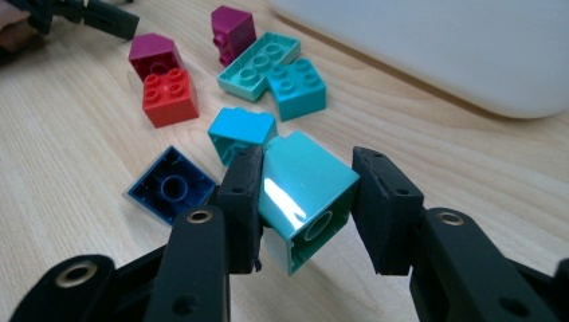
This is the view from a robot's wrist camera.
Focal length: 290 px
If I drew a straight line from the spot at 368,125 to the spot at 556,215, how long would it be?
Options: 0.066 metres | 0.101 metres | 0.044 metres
0.101 metres
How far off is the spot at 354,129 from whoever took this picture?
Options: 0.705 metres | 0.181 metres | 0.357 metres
0.181 metres
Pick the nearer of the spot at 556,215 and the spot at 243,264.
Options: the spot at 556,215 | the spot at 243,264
the spot at 243,264
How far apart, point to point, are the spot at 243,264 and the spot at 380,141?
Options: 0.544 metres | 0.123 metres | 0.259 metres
0.123 metres
